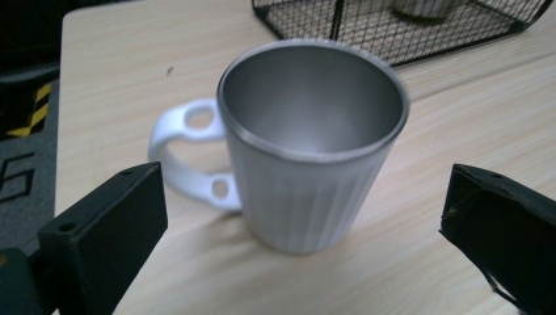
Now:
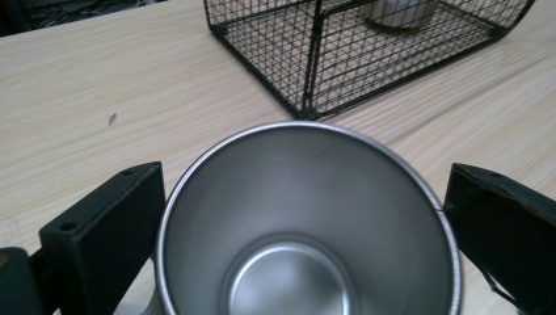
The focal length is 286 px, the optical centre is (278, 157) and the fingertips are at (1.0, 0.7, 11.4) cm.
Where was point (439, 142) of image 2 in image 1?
[443, 108]
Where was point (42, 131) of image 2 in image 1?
[116, 75]
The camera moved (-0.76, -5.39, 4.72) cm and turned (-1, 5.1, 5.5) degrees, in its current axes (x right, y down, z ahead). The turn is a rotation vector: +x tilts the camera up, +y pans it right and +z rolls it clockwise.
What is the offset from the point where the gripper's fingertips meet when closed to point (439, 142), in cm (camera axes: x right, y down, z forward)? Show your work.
In image 1: (443, 108)
Lens distortion: small
Without the rotation = (443, 108) rotated by (1, -5.1, -5.5) degrees = (406, 91)
Shift in y = 91 - 142 = -51 px
Pixels from centre = 91 - 157 = -66 px
Depth = (focal length * move down - pixels from centre * move ahead) / shift = (286 * (-5.39) - (-66) * 4.72) / (-51) = (-1541.54 - (-311.52)) / (-51) = -1230.02 / (-51) = 24.1 cm
Right of the camera ~ 13.8 cm
Down from the camera ~ -1.3 cm
Offset = (right, down, depth) - fingertips = (13.8, -1.3, 24.1) - (1.0, 0.7, 11.4) = (12.8, -2.0, 12.7) cm
Between the fingers? no
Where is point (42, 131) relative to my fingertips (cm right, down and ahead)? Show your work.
In image 1: (116, 75)
Lens distortion: small
Without the rotation = (116, 75) rotated by (1, -5.1, -5.5) degrees = (72, 83)
Shift in y = 83 - 131 = -48 px
Pixels from centre = 83 - 157 = -74 px
Depth = (focal length * move down - pixels from centre * move ahead) / shift = (286 * (-5.39) - (-74) * 4.72) / (-48) = (-1541.54 - (-349.28)) / (-48) = -1192.26 / (-48) = 24.8 cm
Right of the camera ~ -20.7 cm
Down from the camera ~ -2.3 cm
Offset = (right, down, depth) - fingertips = (-20.7, -2.3, 24.8) - (1.0, 0.7, 11.4) = (-21.7, -3.0, 13.4) cm
Between the fingers? no
